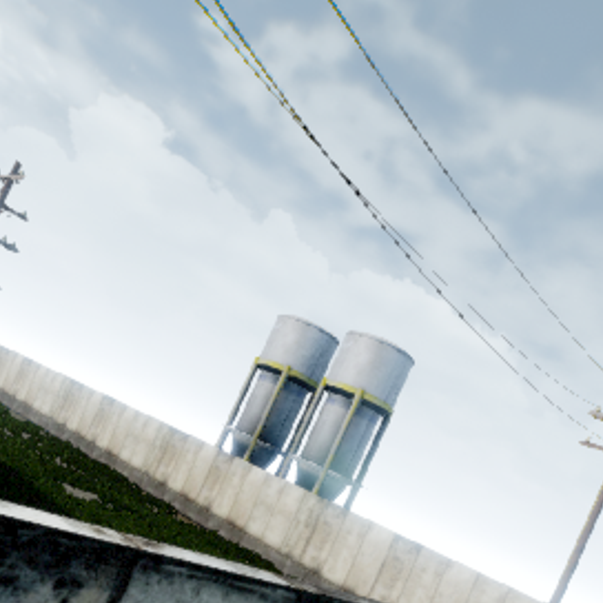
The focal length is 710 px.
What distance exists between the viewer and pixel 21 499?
19375 millimetres

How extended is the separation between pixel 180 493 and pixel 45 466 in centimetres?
772

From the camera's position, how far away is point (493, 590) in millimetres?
23012

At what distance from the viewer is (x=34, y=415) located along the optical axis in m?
45.2

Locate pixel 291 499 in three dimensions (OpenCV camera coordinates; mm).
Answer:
(-445, 8783, 29785)

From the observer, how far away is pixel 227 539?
30826 millimetres

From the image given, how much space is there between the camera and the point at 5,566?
8.15 feet

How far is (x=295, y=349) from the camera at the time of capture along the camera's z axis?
42413 mm

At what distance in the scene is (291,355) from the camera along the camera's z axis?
42316 millimetres

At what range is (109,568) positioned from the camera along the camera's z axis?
111 inches

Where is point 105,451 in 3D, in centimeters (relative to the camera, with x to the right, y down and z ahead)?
(-1124, 873, 3911)

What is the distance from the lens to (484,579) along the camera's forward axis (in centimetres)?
2336

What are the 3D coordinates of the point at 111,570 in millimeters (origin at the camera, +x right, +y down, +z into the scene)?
(-811, 1157, 2825)
